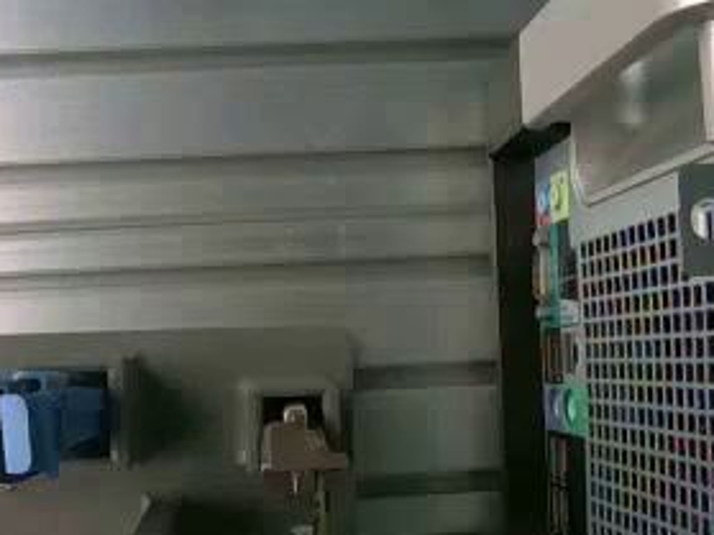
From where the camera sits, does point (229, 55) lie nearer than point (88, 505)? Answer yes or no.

No

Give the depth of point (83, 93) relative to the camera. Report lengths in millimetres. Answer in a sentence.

From the viewpoint of this photo, point (83, 93) is 371 millimetres away.

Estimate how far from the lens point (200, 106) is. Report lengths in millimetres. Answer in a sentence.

From the lens, point (200, 106) is about 376 millimetres away.

